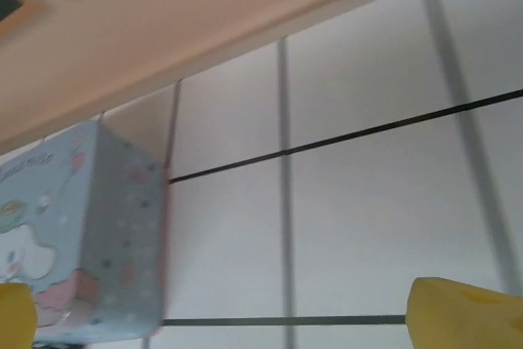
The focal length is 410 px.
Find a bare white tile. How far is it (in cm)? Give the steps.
Pixel: (388, 215)
Endpoints: (294, 246), (478, 202)
Apparent span = sqrt((478 - 294)^2 + (246 - 202)^2) = 189 px
Physical span: about 9.1 cm
Distance = focal length * physical span / apparent span = 410 * 9.1 / 189 = 19.7 cm
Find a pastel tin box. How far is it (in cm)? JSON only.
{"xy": [64, 220], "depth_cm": 23.6}
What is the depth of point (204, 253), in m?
0.261
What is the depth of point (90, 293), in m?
0.216
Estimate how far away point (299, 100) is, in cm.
26.9
